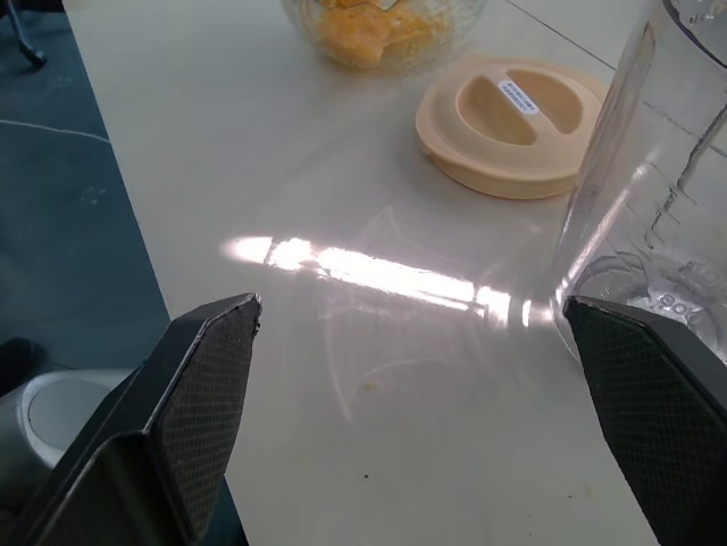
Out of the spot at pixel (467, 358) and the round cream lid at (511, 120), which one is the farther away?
The round cream lid at (511, 120)
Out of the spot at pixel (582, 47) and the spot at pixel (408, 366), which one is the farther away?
The spot at pixel (582, 47)
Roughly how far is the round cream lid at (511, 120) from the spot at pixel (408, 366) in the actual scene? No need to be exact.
~177 mm
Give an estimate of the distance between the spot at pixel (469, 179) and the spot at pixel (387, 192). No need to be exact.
~53 mm
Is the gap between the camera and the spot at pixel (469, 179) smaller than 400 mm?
Yes
